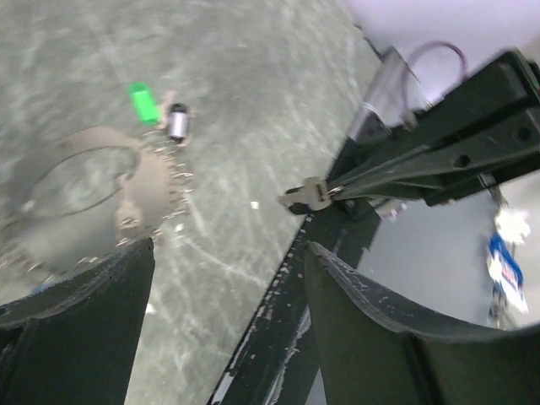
Left or right: which direction should I push the green tag at (143, 99) to close its gap with the photo's centre line?
right
If you covered the right half of this photo with your hand, would most of the green tag at (143, 99) still be visible?
yes
